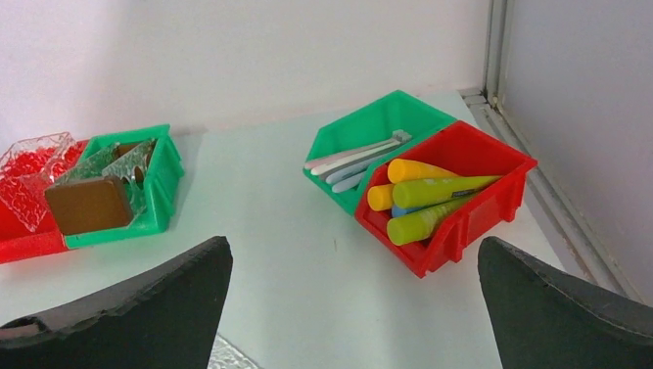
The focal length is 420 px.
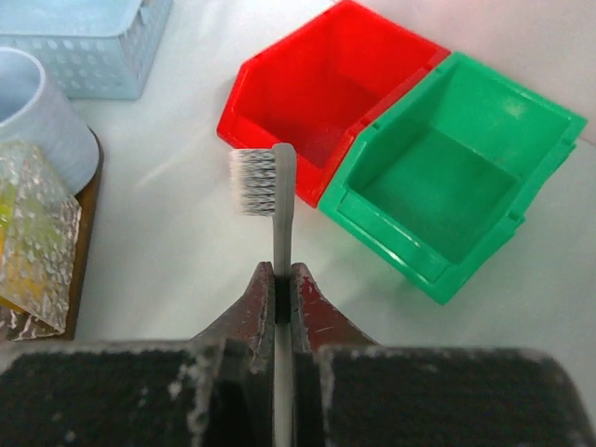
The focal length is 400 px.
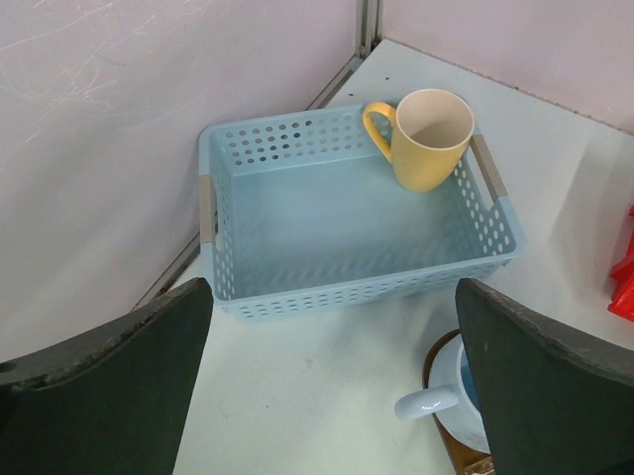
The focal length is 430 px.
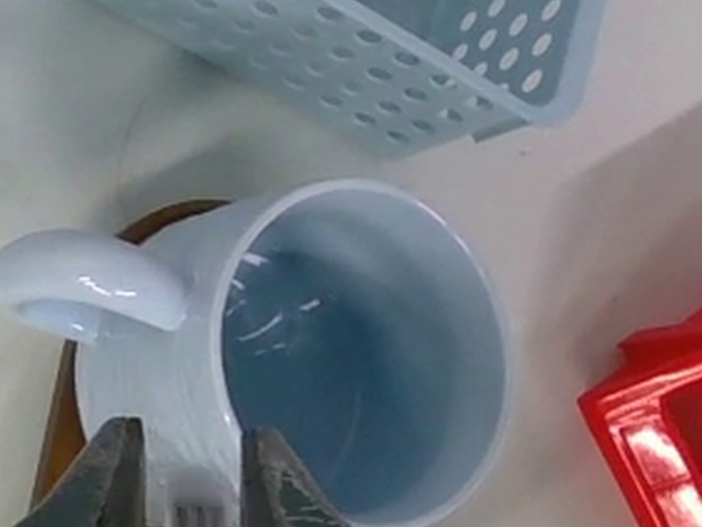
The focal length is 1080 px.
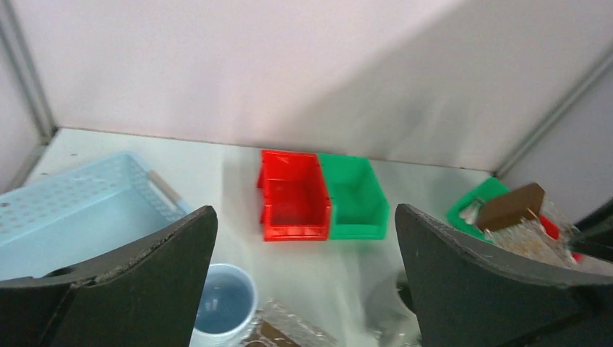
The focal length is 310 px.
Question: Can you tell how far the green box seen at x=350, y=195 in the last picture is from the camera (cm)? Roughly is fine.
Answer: 71

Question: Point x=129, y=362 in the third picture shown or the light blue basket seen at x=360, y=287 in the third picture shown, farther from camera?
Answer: light blue basket seen at x=360, y=287 in the third picture shown

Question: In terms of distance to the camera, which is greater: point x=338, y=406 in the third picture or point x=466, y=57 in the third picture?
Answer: point x=466, y=57 in the third picture

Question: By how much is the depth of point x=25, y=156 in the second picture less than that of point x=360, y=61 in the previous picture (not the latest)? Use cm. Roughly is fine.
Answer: 12

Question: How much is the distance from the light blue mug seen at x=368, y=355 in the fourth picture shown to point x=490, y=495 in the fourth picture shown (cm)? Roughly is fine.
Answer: 12

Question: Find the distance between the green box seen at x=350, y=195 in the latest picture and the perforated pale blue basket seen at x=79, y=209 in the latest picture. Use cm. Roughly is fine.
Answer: 52

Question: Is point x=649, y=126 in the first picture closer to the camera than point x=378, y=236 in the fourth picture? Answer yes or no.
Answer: No

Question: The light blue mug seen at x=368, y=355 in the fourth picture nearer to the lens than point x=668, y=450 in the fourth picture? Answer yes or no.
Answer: Yes

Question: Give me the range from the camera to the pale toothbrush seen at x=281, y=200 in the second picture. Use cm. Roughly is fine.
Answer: 11

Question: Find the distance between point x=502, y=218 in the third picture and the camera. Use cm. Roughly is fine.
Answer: 40

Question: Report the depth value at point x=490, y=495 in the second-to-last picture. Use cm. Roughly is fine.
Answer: 43

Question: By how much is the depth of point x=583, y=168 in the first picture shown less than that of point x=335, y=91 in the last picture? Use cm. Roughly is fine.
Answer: 17

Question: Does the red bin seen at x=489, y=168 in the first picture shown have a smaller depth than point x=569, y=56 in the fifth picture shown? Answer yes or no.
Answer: Yes

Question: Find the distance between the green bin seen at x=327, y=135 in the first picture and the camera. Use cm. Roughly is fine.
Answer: 58

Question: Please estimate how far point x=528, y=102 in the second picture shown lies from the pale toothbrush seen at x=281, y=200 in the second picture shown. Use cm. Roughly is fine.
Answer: 30

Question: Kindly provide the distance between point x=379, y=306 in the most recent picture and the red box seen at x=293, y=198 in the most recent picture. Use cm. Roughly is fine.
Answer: 27

